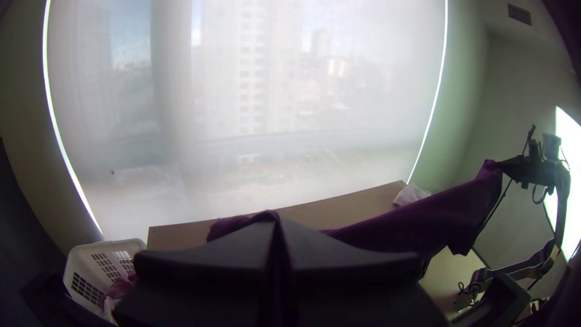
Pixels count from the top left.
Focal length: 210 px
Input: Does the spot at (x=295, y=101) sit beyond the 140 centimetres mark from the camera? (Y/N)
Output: N.
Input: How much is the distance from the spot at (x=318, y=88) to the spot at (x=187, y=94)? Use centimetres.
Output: Straight line: 49.0 centimetres.
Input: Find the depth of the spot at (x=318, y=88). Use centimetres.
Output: I'd say 77.2 centimetres.
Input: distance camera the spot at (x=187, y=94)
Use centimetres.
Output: Approximately 64.3 centimetres.
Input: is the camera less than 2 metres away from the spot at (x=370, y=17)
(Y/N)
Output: Y.
